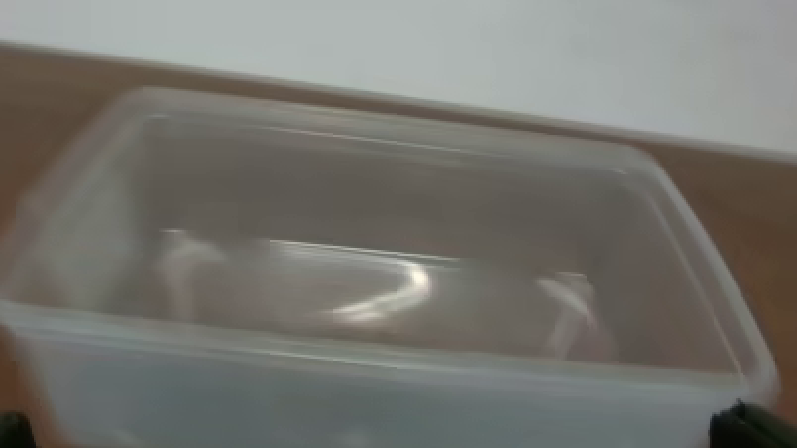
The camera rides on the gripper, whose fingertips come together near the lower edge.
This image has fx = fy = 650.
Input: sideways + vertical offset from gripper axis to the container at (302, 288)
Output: Go 6.2 centimetres left and 15.2 centimetres down.
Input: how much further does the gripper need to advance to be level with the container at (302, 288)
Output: 27.5 centimetres or so.
